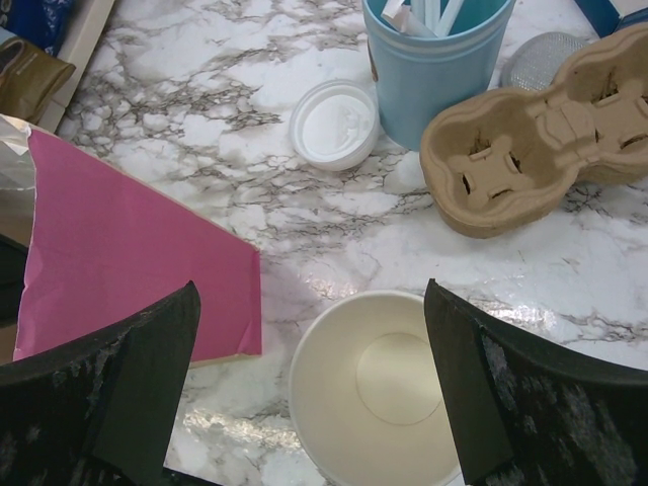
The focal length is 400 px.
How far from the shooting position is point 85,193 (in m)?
0.177

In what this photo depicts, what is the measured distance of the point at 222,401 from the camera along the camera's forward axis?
0.386 meters

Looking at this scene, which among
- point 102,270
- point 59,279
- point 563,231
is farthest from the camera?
point 563,231

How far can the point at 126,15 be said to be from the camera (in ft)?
1.797

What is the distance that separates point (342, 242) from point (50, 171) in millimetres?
274

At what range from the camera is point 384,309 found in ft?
0.703

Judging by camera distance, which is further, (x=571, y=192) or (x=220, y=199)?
(x=220, y=199)

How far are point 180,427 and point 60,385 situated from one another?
0.363 metres

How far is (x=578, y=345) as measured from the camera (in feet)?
1.101

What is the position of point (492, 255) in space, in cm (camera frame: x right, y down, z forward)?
(15.4, 1.0, 36.9)

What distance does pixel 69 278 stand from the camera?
0.539 feet

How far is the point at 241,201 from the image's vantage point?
43.7 cm

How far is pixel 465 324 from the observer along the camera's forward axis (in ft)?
0.354

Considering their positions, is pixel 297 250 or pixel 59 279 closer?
pixel 59 279

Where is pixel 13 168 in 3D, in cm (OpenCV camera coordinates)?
(-16.0, -3.9, 20.0)

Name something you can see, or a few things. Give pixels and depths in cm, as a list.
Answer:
- cardboard cup carrier (537, 122): 30.5 cm
- table (203, 61): 49.8 cm
- blue mug (435, 61): 27.9 cm
- loose lid (334, 124): 41.0 cm

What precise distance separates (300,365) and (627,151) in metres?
0.291

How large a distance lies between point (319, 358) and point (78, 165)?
146 mm
